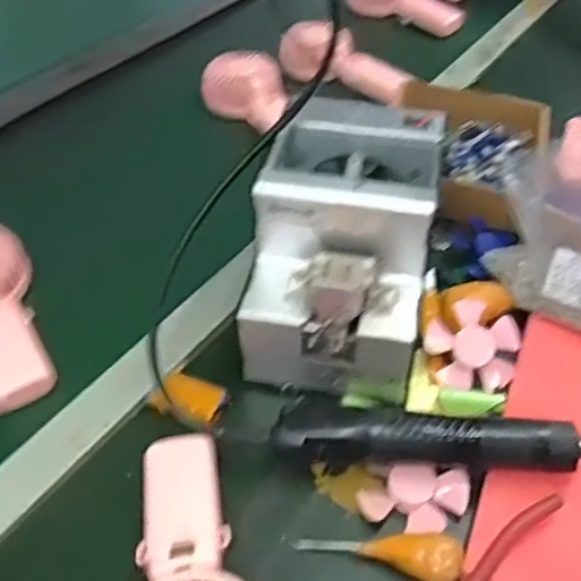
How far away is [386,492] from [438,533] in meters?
0.046

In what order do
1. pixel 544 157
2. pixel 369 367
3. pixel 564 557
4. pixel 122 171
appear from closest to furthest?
1. pixel 564 557
2. pixel 369 367
3. pixel 544 157
4. pixel 122 171

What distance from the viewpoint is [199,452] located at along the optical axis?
1.536 ft

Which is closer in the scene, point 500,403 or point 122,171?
point 500,403

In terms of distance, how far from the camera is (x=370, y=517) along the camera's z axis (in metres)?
0.457

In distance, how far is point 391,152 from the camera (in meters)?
0.514

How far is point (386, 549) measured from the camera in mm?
438

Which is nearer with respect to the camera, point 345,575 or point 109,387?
point 345,575

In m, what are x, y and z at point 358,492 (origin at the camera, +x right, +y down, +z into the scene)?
(0.046, 0.136, 0.474)

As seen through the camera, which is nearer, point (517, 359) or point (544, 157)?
point (517, 359)

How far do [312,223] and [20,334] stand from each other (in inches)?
9.74

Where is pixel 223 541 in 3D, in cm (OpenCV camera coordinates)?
(-4.0, 15.3, 43.5)

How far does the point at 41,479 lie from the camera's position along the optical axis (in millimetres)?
481

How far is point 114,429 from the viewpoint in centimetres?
50.1

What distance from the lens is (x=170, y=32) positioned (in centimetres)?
107.1

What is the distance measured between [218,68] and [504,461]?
544 mm

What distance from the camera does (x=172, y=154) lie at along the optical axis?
110.9 centimetres

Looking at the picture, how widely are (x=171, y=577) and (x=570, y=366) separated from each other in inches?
12.47

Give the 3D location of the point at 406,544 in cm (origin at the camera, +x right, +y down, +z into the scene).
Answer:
(7.2, 15.7, 43.5)

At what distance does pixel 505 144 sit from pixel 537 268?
7.44 inches

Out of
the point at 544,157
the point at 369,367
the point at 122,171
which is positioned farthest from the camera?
the point at 122,171

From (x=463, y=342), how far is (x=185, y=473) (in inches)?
8.96

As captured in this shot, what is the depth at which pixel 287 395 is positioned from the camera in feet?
1.763
